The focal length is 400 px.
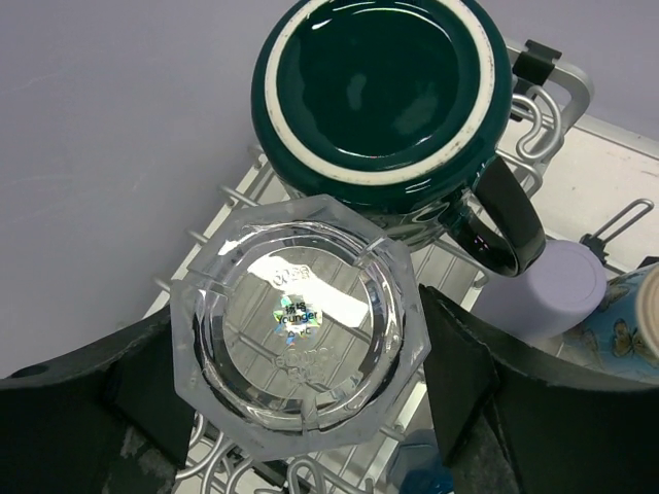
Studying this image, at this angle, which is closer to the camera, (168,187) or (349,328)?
(349,328)

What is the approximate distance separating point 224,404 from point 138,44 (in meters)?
0.285

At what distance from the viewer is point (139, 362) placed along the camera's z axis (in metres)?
0.091

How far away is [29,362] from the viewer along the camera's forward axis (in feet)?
1.070

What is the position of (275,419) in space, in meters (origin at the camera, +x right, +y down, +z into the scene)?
(-0.015, 0.041, 0.097)

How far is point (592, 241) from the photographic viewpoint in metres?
0.362

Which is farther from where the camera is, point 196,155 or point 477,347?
point 196,155

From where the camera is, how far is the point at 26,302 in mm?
296

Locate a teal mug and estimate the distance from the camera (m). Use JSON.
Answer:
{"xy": [381, 93], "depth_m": 0.122}

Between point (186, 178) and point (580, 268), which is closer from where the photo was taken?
point (580, 268)

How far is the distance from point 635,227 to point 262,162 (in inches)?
16.82

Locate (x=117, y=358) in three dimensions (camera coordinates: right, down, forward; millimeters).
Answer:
(-46, 23, 83)

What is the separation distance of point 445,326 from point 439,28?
89 millimetres

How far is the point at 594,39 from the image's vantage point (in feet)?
1.321

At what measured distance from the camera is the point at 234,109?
416 mm

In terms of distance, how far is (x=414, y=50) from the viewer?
0.401ft

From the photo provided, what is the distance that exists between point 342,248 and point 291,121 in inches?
1.73

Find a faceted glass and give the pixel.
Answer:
[299, 319]

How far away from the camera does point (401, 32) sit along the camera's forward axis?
0.405ft
